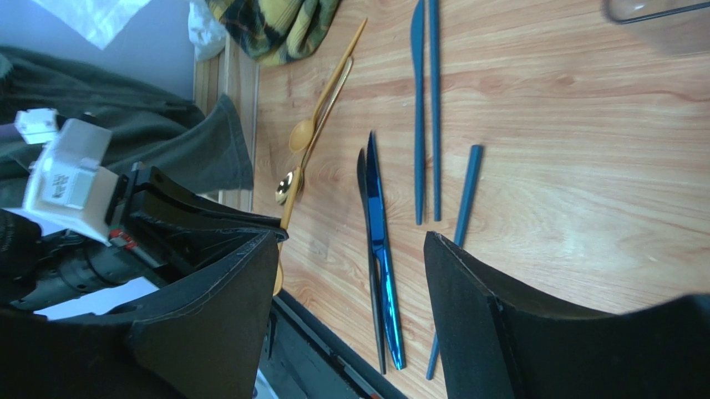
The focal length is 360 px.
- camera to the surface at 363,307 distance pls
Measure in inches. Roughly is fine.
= 14
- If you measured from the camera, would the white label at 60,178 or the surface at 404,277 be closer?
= white label at 60,178
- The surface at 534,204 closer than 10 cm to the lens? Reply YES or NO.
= NO.
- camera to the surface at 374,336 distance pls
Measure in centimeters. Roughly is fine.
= 35
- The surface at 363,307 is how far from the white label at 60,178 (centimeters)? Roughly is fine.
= 27
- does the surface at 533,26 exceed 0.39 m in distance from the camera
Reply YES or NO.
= NO.
